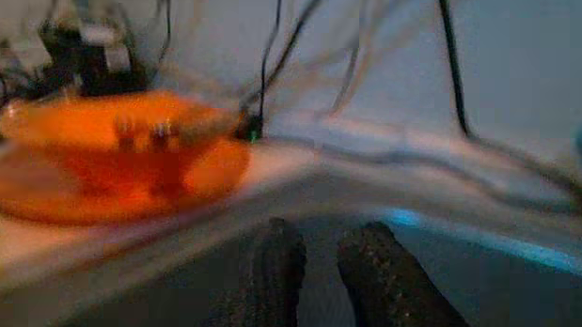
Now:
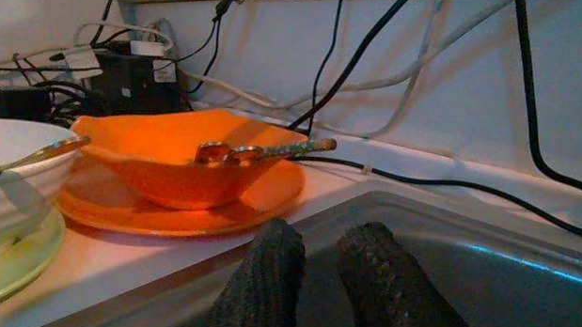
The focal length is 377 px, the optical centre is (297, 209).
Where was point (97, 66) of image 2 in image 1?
[46, 53]
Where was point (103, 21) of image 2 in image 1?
[52, 7]
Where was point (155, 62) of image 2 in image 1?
[106, 47]
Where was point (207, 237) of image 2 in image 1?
[145, 218]
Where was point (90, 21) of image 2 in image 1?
[37, 7]
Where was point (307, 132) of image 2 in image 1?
[259, 114]
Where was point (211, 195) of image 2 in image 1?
[149, 178]
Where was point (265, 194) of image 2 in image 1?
[209, 174]
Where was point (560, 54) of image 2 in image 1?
[486, 26]
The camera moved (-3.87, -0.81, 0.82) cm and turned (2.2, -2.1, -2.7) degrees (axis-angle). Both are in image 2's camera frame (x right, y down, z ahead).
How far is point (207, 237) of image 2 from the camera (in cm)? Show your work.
In image 1: (145, 218)
Lens distortion: small
Corrected for the turn = (145, 218) rotated by (-2.2, 2.1, 2.7) degrees = (160, 226)
Disparity in x = 160 - 207 = -47 px
Pixels from centre = 160 - 297 = -137 px
Depth = (focal length · move right - pixels from centre · move ahead) / disparity = (377 · (-3.87) - (-137) · 0.82) / (-47) = (-1458.99 - (-112.34)) / (-47) = -1346.65 / (-47) = 28.7 cm
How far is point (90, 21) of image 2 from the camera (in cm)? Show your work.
In image 1: (37, 7)
Lens distortion: small
Corrected for the turn = (37, 7) rotated by (-2.2, 2.1, 2.7) degrees = (71, 19)
Disparity in x = 71 - 90 = -19 px
Pixels from centre = 71 - 297 = -226 px
Depth = (focal length · move right - pixels from centre · move ahead) / disparity = (377 · (-3.87) - (-226) · 0.82) / (-19) = (-1458.99 - (-185.32)) / (-19) = -1273.67 / (-19) = 67.0 cm
